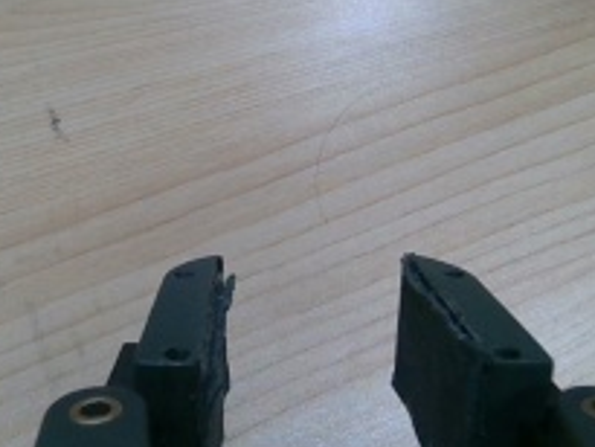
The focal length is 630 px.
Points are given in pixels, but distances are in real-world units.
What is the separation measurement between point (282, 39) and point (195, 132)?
53 millimetres

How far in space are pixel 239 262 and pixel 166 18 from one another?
0.11 metres

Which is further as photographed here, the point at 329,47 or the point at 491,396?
the point at 329,47

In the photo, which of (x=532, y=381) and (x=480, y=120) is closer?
(x=532, y=381)

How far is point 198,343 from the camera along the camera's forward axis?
77mm

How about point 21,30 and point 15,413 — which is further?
point 21,30

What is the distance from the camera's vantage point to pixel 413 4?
24.0 cm

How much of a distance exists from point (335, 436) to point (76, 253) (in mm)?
84

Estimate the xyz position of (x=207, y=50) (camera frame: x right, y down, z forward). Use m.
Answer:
(-0.031, -0.059, 0.220)

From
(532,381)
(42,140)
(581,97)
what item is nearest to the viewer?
(532,381)

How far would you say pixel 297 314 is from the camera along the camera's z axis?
16.0 cm

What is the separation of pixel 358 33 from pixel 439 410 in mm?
168

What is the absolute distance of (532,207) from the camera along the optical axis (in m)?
0.18

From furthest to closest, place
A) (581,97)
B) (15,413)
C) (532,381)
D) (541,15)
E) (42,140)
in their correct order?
1. (541,15)
2. (581,97)
3. (42,140)
4. (15,413)
5. (532,381)

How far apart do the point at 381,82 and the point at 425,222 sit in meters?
0.06

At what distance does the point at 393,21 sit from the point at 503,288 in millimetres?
112

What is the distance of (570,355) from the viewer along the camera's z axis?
157 mm

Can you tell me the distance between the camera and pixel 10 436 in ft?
0.45

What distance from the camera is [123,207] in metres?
0.18

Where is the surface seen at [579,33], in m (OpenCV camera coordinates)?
(0.097, -0.066, 0.233)

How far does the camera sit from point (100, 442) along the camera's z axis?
0.205 ft

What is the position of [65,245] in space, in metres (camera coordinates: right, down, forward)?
(-0.064, 0.006, 0.170)

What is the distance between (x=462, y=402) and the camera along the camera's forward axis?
3.15 inches
